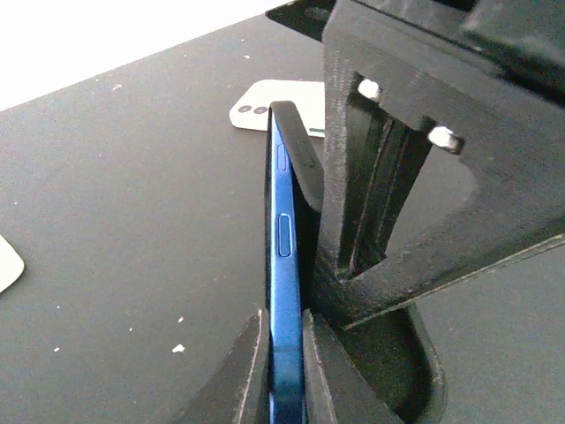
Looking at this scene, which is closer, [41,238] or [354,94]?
[354,94]

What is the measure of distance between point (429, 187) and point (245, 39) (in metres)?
0.374

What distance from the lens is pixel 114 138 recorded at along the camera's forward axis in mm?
370

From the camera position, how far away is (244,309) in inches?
8.08

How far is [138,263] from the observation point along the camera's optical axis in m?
0.244

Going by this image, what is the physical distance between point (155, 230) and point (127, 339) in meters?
0.086

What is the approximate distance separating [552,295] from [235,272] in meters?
0.177

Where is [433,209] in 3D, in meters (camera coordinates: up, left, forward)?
(0.003, -0.100, 0.229)

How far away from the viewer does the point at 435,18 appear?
5.5 cm

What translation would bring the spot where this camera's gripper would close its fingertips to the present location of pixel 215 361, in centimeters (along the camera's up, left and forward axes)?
(-4.7, 3.7, 9.1)

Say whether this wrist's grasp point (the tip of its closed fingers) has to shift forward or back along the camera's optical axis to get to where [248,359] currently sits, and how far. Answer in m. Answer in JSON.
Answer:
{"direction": "back", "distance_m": 0.026}

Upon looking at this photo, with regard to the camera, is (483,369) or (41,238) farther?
(41,238)

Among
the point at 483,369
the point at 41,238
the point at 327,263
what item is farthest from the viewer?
the point at 41,238

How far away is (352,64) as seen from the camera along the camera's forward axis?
7.2cm

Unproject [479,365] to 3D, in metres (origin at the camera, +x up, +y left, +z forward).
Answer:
(-0.071, -0.093, 0.163)

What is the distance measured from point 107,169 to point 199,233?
146 mm

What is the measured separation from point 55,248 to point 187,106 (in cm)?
20.2

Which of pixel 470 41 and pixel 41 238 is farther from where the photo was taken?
pixel 41 238

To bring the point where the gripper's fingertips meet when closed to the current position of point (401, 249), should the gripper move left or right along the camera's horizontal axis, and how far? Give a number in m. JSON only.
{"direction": "right", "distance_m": 0.024}

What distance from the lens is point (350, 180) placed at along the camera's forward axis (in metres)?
0.087

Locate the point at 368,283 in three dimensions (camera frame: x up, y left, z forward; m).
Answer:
(-0.017, -0.021, 0.084)

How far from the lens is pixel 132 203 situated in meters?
0.290

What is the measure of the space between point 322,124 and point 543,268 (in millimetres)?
190

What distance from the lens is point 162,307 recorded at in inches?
8.50

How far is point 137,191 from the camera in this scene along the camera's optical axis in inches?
11.82

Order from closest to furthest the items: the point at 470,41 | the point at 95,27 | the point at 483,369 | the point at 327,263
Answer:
the point at 470,41 < the point at 327,263 < the point at 483,369 < the point at 95,27

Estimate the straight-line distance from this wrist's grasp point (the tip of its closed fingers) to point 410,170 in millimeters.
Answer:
58
